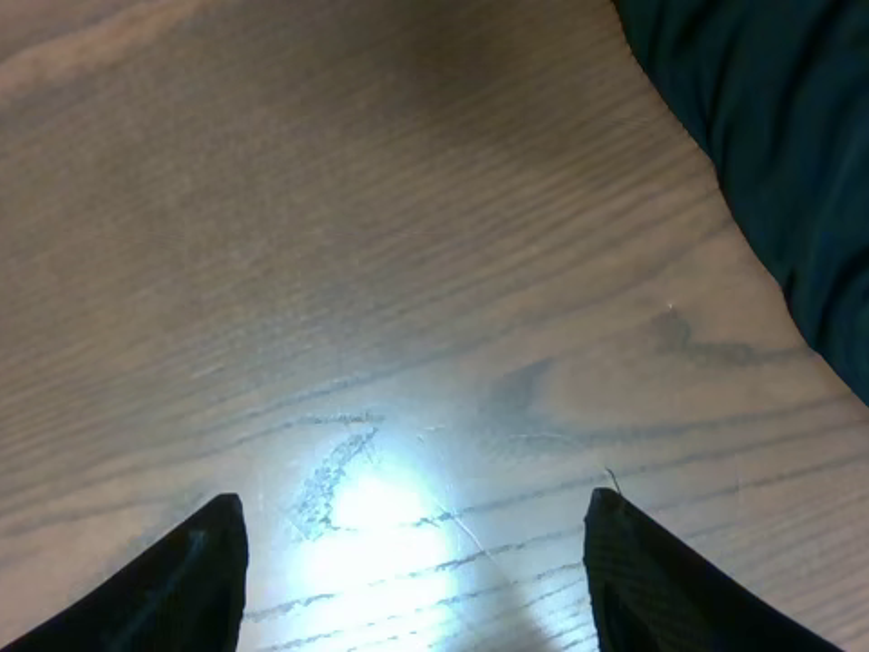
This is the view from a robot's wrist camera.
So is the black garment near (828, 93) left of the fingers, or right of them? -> right
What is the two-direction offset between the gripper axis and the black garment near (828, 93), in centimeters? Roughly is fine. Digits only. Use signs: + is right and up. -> (16, 6)
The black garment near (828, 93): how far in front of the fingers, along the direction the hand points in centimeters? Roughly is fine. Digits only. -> 17
